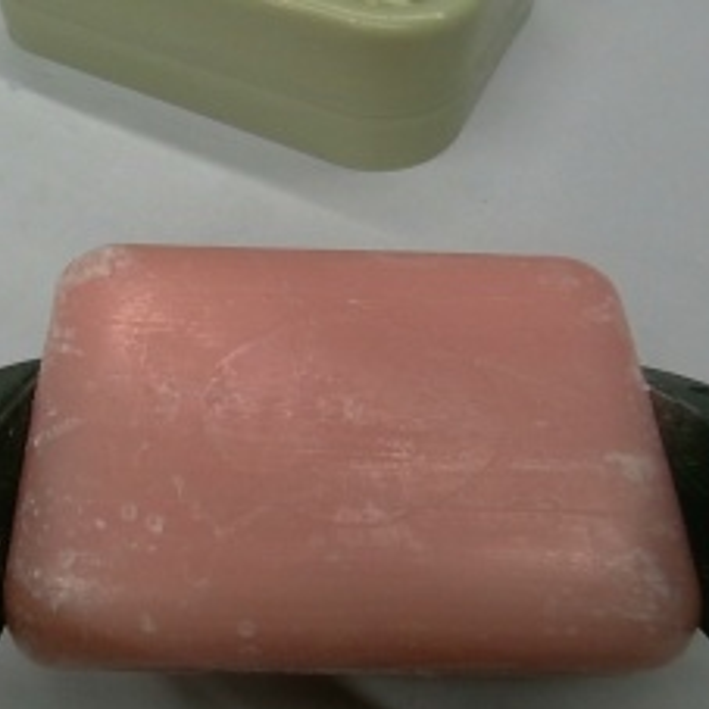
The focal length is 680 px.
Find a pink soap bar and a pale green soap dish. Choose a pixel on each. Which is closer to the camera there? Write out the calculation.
Pink soap bar: at (345, 479), depth ≈ 7.1 cm
Pale green soap dish: at (345, 76), depth ≈ 13.5 cm
Compare the depths: 7.1 < 13.5
Closer: pink soap bar
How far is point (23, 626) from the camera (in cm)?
6.7
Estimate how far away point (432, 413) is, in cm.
7.5
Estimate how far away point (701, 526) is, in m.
0.077
